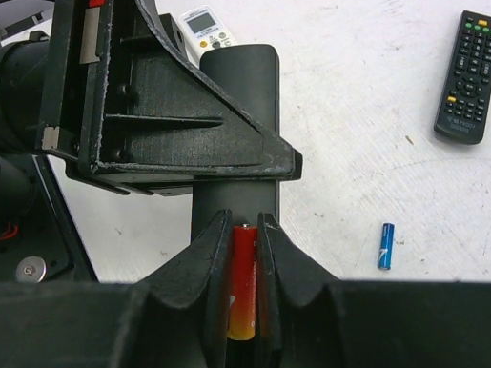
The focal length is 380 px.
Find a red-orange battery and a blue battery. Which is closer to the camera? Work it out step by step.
Red-orange battery: at (241, 323), depth ≈ 13.7 cm
Blue battery: at (388, 228), depth ≈ 35.6 cm
Depths: 13.7 < 35.6
Closer to the camera: red-orange battery
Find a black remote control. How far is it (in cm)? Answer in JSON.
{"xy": [466, 92], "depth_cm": 39.2}
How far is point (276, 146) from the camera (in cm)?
15.5
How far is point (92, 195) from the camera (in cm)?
39.4
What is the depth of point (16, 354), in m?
0.030
